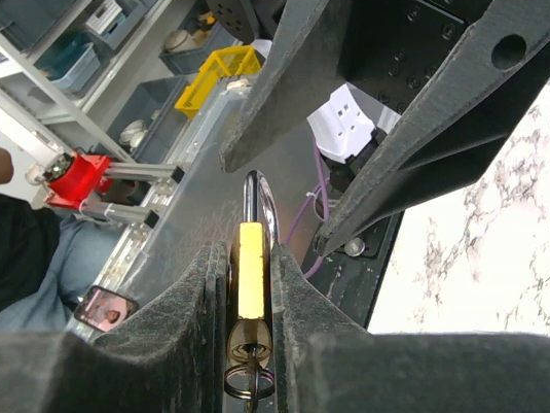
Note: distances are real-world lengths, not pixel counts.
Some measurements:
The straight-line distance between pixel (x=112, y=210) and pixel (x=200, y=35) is 2188 mm.
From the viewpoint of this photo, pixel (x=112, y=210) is 984 mm away.
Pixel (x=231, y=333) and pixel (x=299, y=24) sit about 100 mm from each other.
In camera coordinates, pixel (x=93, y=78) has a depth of 2119 mm.
